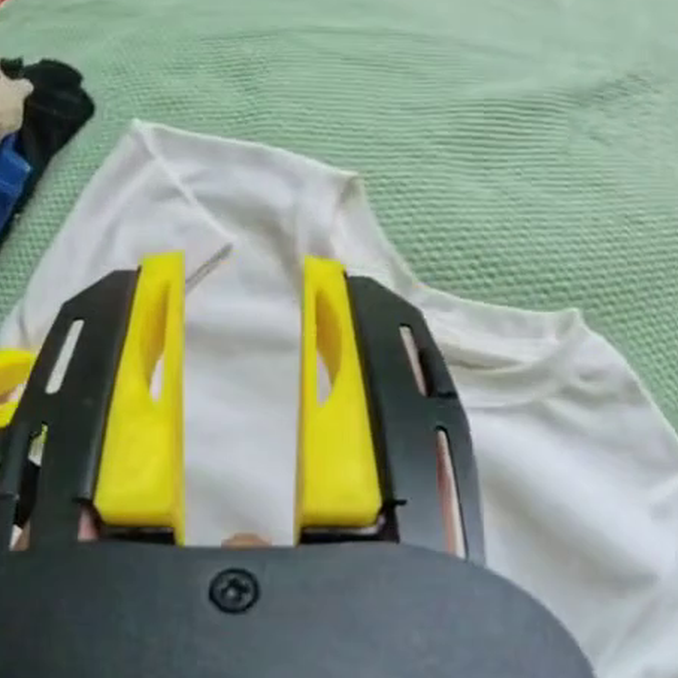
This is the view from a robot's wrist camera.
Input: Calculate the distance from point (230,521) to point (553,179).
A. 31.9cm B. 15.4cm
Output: A
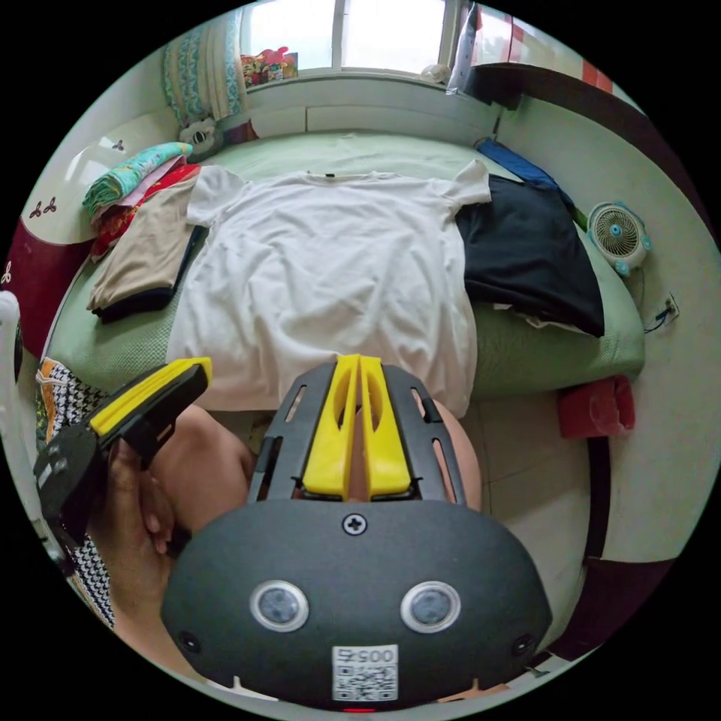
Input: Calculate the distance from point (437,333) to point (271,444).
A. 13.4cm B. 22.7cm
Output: B
